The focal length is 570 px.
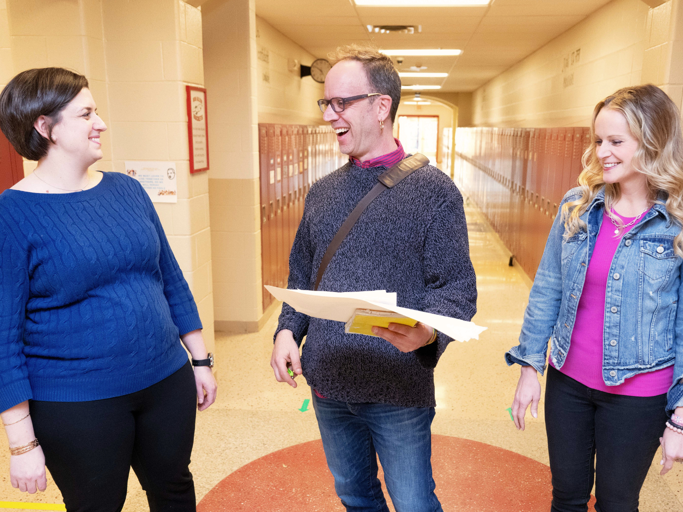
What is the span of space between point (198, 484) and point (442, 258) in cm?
171

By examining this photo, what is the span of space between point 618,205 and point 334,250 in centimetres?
77

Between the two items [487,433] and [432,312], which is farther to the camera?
[487,433]

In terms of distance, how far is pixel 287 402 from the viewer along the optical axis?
3.27m

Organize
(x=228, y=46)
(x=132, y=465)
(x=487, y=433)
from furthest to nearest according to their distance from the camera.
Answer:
1. (x=228, y=46)
2. (x=487, y=433)
3. (x=132, y=465)

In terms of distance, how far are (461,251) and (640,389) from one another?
0.58 meters

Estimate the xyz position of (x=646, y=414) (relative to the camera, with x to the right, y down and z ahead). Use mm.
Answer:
(770, 400, 1393)

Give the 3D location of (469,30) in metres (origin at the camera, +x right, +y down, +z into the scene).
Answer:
(1.30, -2.28, 5.69)

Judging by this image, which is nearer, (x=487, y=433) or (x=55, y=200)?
(x=55, y=200)

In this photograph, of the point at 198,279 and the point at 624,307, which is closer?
the point at 624,307

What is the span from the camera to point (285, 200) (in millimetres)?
5246

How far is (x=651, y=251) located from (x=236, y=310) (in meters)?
3.56

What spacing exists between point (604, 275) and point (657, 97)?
0.46 meters

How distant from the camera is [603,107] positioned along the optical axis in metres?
1.46

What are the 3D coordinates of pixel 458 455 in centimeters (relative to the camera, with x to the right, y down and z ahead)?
(55, 93, 262)

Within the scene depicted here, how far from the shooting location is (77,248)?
4.53 feet

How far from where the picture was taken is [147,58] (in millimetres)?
2938

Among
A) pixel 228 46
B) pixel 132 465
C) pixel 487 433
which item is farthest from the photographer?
pixel 228 46

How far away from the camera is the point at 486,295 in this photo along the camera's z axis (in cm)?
541

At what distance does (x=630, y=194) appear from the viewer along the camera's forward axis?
146 cm

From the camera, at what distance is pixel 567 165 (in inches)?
175

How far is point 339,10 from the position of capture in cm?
493

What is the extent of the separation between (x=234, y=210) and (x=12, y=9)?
1.87 metres
